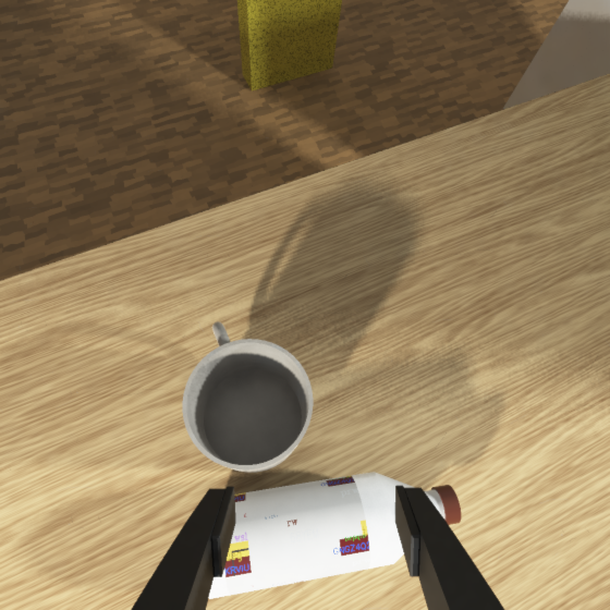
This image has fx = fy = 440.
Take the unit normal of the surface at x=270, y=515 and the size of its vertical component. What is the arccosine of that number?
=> around 28°
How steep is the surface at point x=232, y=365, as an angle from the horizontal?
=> around 89°
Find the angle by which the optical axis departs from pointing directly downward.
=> around 23°
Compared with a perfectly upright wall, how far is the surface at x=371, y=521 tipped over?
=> around 88°
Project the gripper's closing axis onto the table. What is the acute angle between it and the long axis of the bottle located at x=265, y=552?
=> around 8°
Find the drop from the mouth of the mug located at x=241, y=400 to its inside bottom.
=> around 8.5 cm
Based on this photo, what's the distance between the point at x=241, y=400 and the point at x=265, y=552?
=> around 13.7 cm
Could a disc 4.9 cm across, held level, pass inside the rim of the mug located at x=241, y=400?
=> yes
